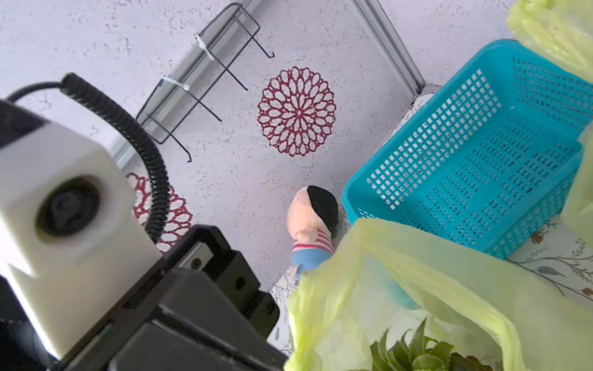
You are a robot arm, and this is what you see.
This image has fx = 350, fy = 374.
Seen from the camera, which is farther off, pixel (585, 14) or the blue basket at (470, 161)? the blue basket at (470, 161)
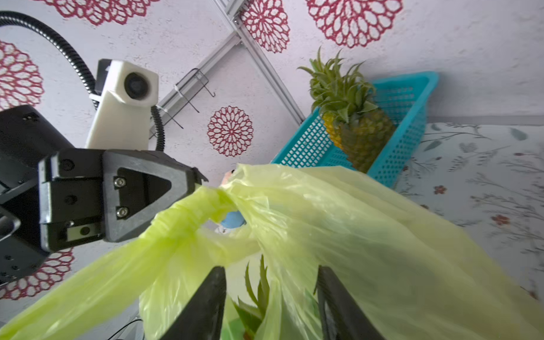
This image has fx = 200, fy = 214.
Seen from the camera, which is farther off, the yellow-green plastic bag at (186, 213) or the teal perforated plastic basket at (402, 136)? the teal perforated plastic basket
